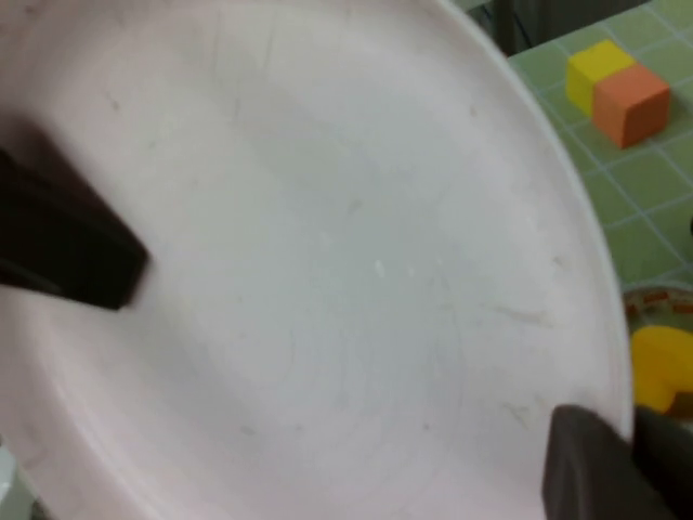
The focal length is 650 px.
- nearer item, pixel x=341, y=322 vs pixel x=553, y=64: pixel x=341, y=322
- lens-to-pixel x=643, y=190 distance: 437 millimeters
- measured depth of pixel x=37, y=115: 162 millimeters
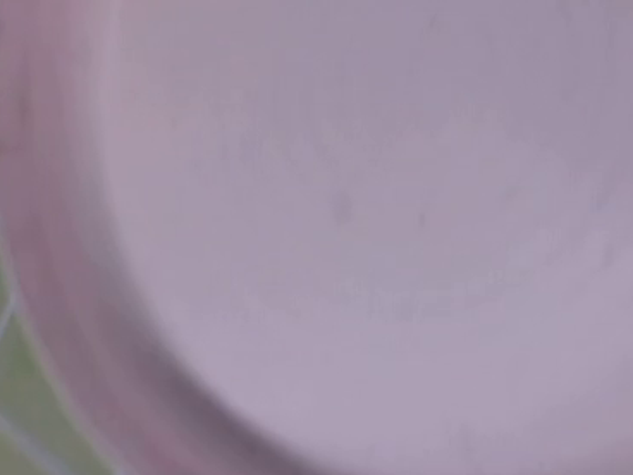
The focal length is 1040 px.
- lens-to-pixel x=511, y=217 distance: 198 millimeters
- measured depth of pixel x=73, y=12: 253 millimeters
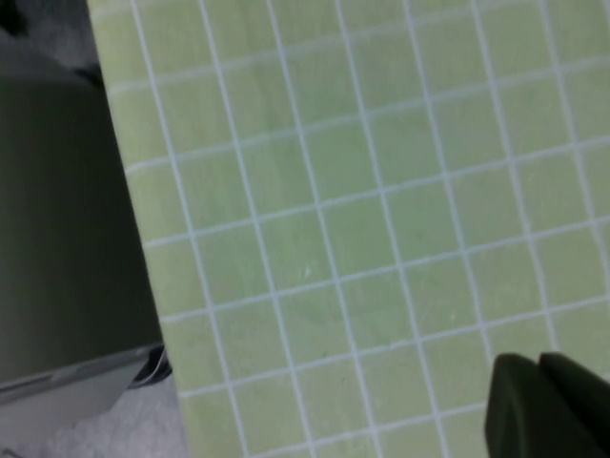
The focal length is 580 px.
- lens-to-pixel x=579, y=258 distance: 355 millimeters
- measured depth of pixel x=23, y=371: 593 millimeters
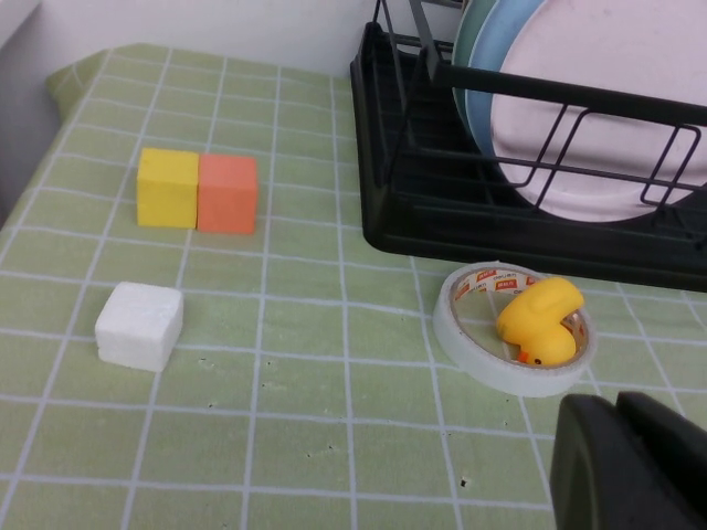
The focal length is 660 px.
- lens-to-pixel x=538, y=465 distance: 339 millimeters
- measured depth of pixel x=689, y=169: 503 millimeters
